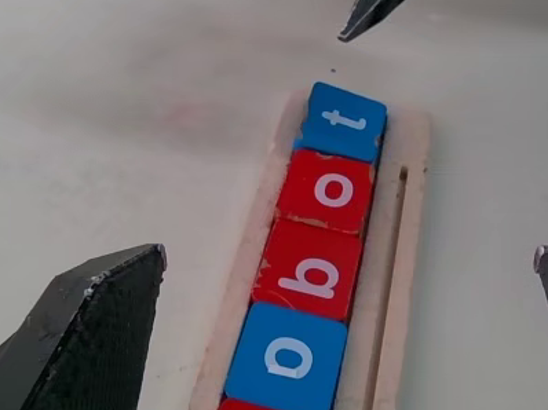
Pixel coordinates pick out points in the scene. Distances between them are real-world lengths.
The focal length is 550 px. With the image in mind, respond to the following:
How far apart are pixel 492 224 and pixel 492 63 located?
8.8cm

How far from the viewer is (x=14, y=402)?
2.31 inches

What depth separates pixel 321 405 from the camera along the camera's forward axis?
0.154 meters

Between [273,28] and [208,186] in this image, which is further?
[273,28]

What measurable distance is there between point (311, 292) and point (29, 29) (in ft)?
0.572

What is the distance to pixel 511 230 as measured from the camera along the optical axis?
0.199 m

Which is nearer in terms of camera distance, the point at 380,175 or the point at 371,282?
the point at 371,282

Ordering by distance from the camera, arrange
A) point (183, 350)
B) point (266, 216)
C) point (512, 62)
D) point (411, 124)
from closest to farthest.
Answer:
point (183, 350)
point (266, 216)
point (411, 124)
point (512, 62)

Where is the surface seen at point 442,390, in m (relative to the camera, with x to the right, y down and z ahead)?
(0.053, 0.058, 0.166)

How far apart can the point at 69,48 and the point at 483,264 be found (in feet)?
0.633

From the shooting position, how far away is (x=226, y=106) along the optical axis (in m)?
0.229

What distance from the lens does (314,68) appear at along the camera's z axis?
0.794ft

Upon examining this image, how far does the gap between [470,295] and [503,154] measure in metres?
0.067

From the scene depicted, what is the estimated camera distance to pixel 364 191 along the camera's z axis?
194 mm

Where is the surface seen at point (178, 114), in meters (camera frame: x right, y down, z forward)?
(-0.039, -0.037, 0.226)

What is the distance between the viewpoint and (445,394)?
0.165 meters

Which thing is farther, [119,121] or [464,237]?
[119,121]

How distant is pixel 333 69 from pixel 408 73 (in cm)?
3.3

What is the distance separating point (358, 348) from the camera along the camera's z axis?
16.9 centimetres

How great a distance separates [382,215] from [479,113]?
7.3 cm

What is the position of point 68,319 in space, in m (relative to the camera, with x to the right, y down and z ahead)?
(-0.026, 0.015, 0.070)

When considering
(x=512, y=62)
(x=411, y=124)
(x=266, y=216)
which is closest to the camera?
(x=266, y=216)

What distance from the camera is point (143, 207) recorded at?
0.203m
